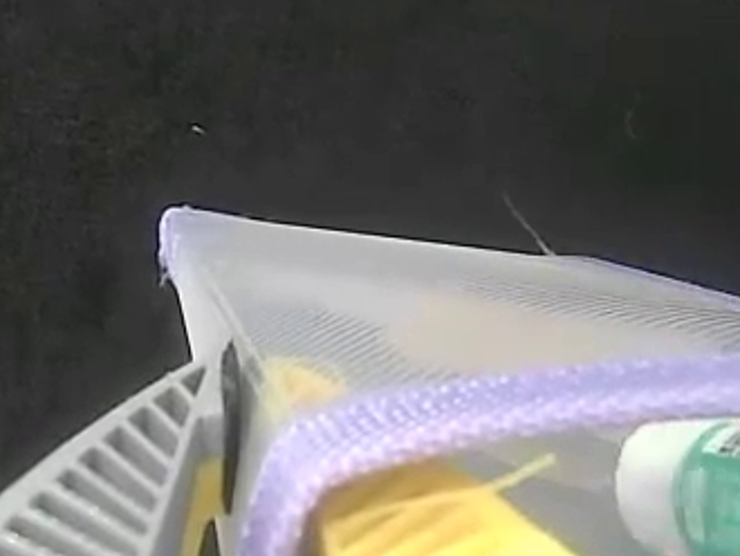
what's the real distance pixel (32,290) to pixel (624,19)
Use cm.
21.0 cm.
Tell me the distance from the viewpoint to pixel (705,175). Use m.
0.330 m.
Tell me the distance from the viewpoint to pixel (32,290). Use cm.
30.3 cm.
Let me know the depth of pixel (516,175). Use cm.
32.5 cm.
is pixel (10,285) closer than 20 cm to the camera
No.
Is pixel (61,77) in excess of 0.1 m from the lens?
Yes.
